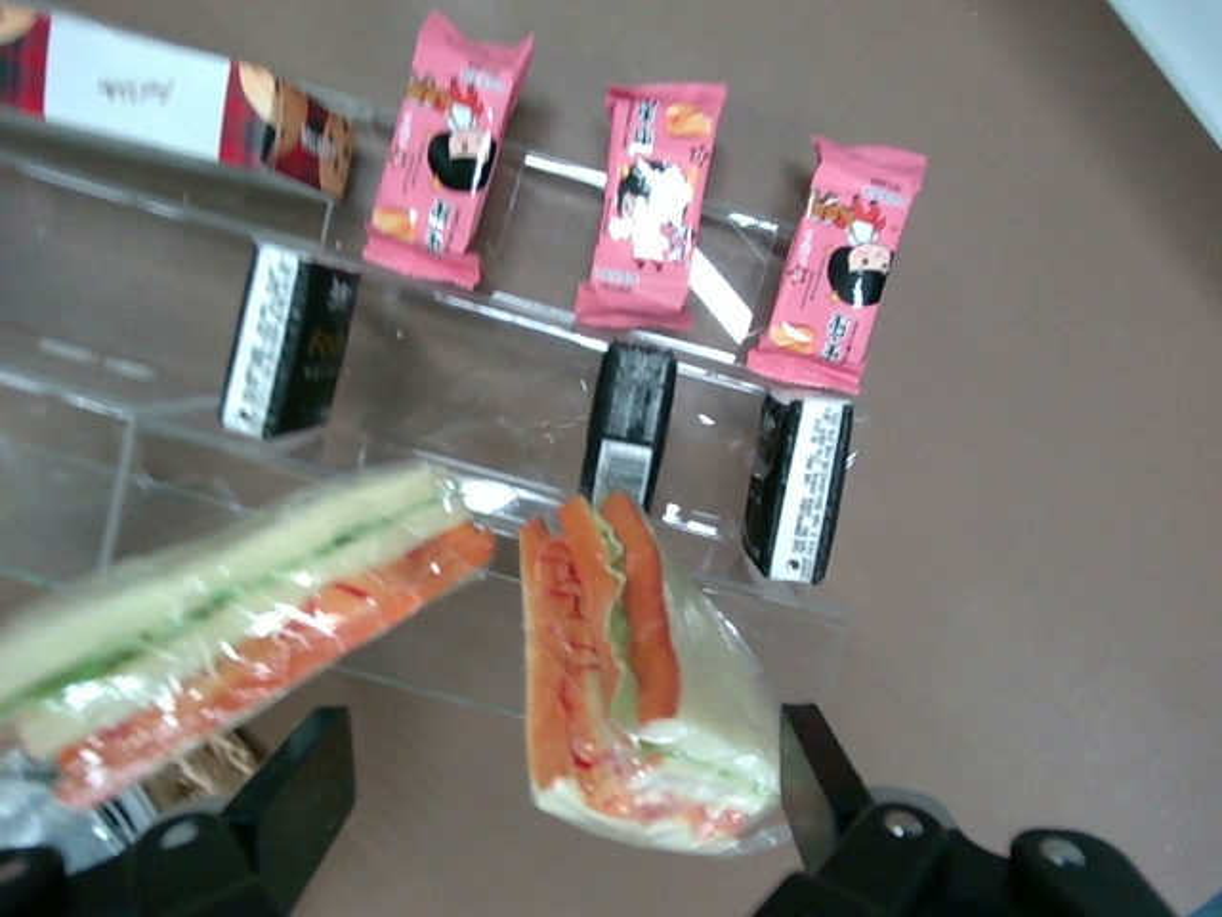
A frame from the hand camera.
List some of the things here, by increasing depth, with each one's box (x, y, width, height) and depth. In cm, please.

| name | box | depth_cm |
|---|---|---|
| wrapped sandwich | [521, 493, 258, 361] | 18.2 |
| wrapped sandwich | [0, 464, 495, 342] | 19.7 |
| black small box | [580, 342, 98, 168] | 28.3 |
| black small box | [220, 243, 139, 194] | 28.4 |
| black small box | [743, 394, 110, 191] | 28.5 |
| red white cookie box | [0, 4, 353, 193] | 30.0 |
| pink snack packet | [363, 11, 170, 277] | 34.3 |
| pink snack packet | [577, 84, 149, 247] | 34.5 |
| pink snack packet | [747, 136, 179, 258] | 35.2 |
| clear acrylic display stand | [0, 94, 848, 620] | 43.2 |

